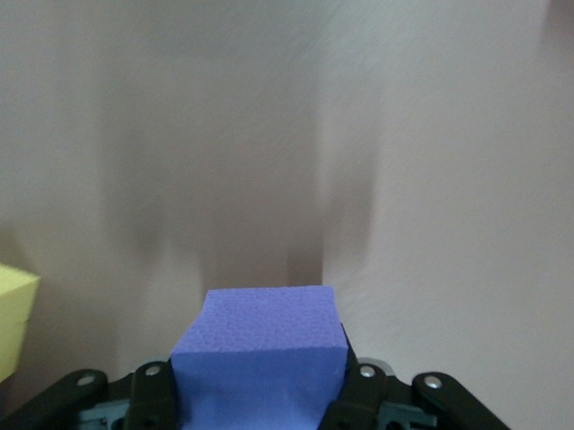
Query: Give an estimate of the distance between point x=264, y=143 and point x=116, y=82. [centimetres]
Result: 8.2 centimetres.
Query: In this picture, how far from the camera is point x=224, y=121 in centimetres?
Result: 18.4 centimetres.
Query: How far off is point x=287, y=213 from whoever took this picture in centimetres?
Result: 19.0 centimetres.
Query: how far away is point x=391, y=27 from the camera in this shot
[centimetres]
Result: 17.6 centimetres.
Query: What's the spatial distance between point x=391, y=27 and point x=241, y=279 in centimetres?
Result: 15.3 centimetres.
Query: between point x=241, y=279 and point x=231, y=306 which is further from camera
Result: Point x=241, y=279.
Query: Can you tell how far point x=264, y=143 is from the camera in centimetres?
Result: 18.5 centimetres.
Query: Point x=287, y=213 and point x=224, y=121: distance in centimetres?
Result: 5.8 centimetres.
